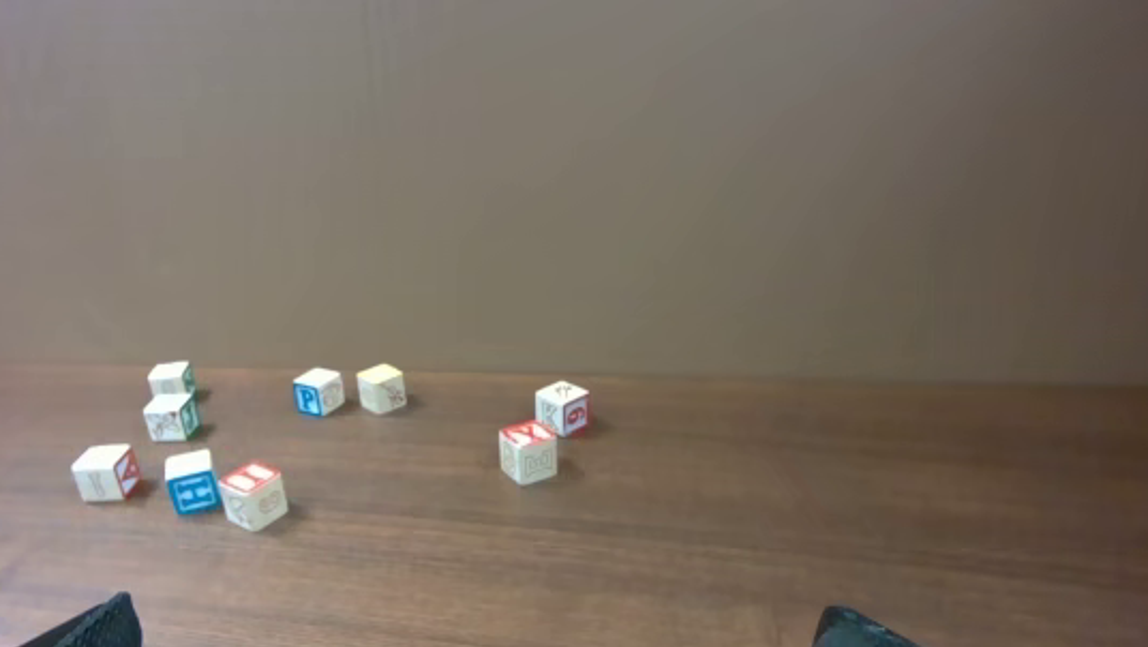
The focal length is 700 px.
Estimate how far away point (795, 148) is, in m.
0.53
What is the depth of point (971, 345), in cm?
56.7
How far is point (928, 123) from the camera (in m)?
0.51
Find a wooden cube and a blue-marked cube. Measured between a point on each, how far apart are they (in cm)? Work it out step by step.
Wooden cube: at (251, 485), depth: about 44.0 cm
Blue-marked cube: at (189, 470), depth: about 46.2 cm
Offset in the image plane: about 4.9 cm
Depth offset = 46.2 - 44.0 = 2.2 cm
Distance = sqrt(offset in the image plane^2 + depth offset^2) = sqrt(4.9^2 + 2.2^2) = 5.4 cm
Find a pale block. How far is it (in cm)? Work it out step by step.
Position in the image: (103, 468)
Opposite edges: (103, 447), (107, 500)
Size in the image = sqrt((107 - 103)^2 + (500 - 447)^2) = 53 px
Actual size: about 3.8 cm
Depth = focal length * actual size / size in the image = 700 * 3.8 / 53 = 50.2 cm
